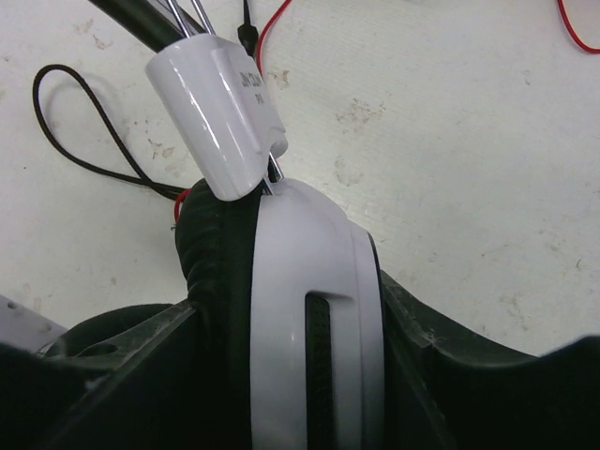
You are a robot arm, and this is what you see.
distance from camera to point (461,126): 299 millimeters
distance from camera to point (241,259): 94 millimeters
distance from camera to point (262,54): 324 millimeters
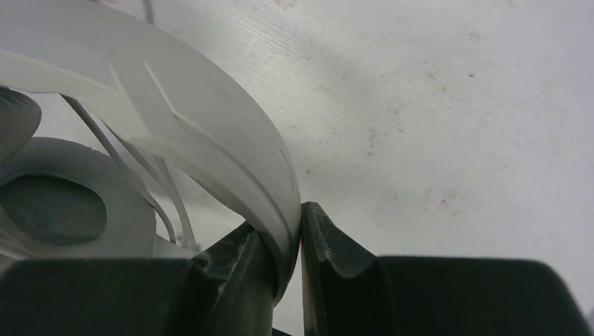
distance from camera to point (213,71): 95 millimeters
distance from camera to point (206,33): 267 millimeters
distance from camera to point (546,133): 317 millimeters
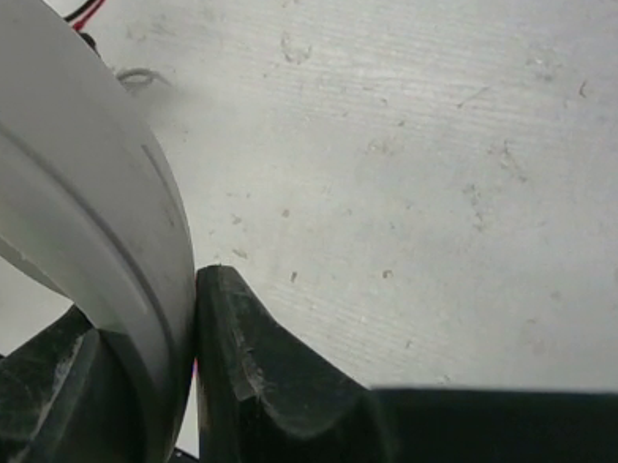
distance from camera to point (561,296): 430 millimeters
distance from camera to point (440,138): 444 millimeters
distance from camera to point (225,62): 484 millimeters
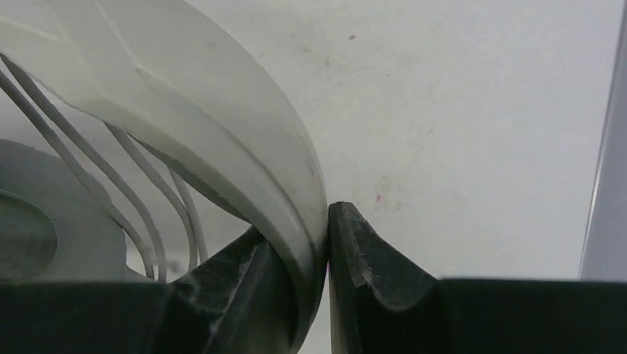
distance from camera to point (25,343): 31 millimeters
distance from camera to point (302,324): 113 millimeters
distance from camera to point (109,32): 78 millimeters
